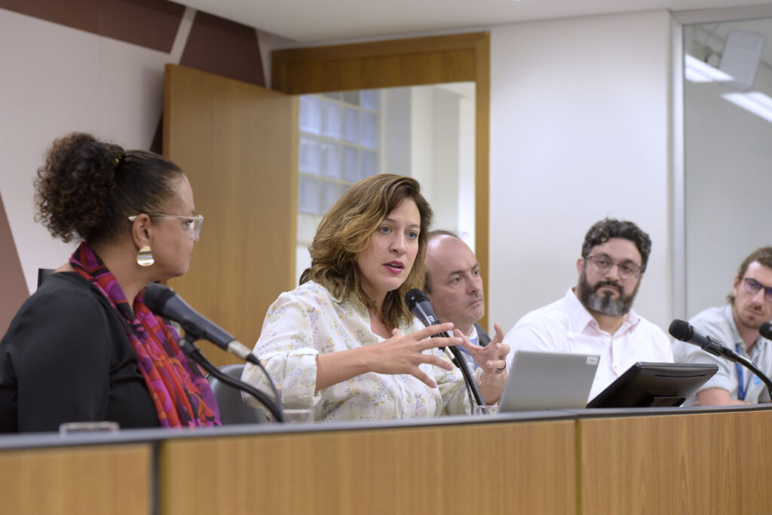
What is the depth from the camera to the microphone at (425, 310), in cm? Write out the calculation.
Edge pixels: (411, 288), (430, 326)
Actual size across the view ≈ 8.7 cm
Size in the image = √((430 − 411)² + (326 − 288)²) = 42 px
Focal length ≈ 2210 px
Depth = focal length × actual size / size in the image = 2210 × 8.7 / 42 = 457.8 cm
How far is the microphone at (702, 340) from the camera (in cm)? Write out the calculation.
Edge pixels: (669, 326), (746, 359)
Actual size across the view ≈ 17.6 cm
Size in the image = √((746 − 669)² + (359 − 326)²) = 84 px
Depth = focal length × actual size / size in the image = 2210 × 17.6 / 84 = 463.0 cm
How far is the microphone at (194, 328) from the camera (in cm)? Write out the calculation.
Edge pixels: (150, 283), (256, 365)
Actual size across the view ≈ 21.7 cm
Size in the image = √((256 − 150)² + (365 − 283)²) = 134 px
Depth = focal length × actual size / size in the image = 2210 × 21.7 / 134 = 357.9 cm
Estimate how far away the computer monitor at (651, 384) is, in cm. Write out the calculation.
Edge pixels: (586, 406), (717, 367)
Actual size across the view ≈ 27.6 cm
Size in the image = √((717 − 586)² + (406 − 367)²) = 137 px
Depth = focal length × actual size / size in the image = 2210 × 27.6 / 137 = 445.2 cm
